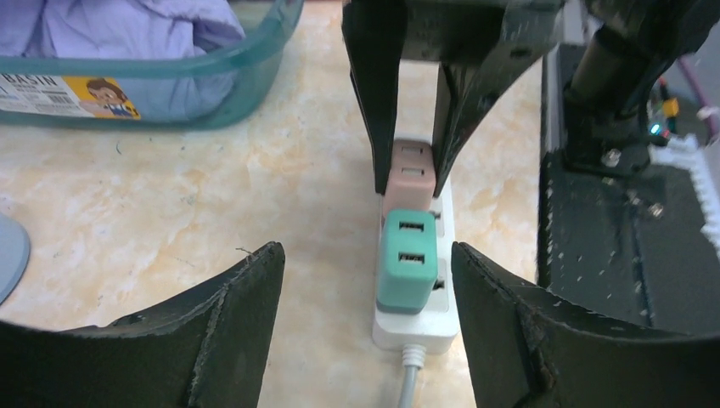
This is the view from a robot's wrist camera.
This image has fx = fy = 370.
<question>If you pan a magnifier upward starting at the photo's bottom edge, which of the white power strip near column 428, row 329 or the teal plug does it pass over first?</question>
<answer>the white power strip</answer>
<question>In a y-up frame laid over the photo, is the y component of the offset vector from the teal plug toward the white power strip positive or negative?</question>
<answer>negative</answer>
